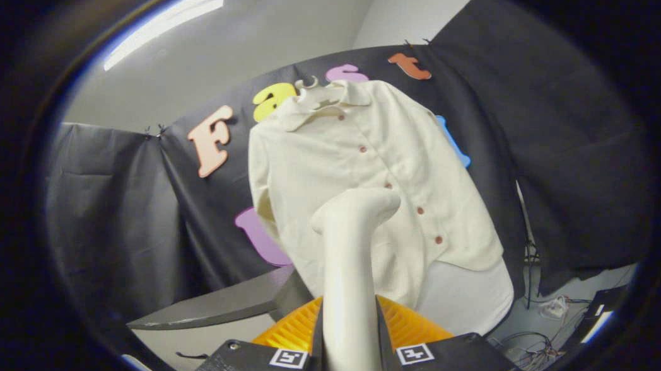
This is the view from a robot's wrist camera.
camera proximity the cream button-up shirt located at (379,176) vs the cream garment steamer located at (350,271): cream garment steamer
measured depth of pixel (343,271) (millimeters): 117
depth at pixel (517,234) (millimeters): 609
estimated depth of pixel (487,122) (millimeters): 713
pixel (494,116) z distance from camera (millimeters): 719
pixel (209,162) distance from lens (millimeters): 792
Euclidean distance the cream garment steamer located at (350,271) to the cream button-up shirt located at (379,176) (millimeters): 293
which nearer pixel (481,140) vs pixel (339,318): pixel (339,318)
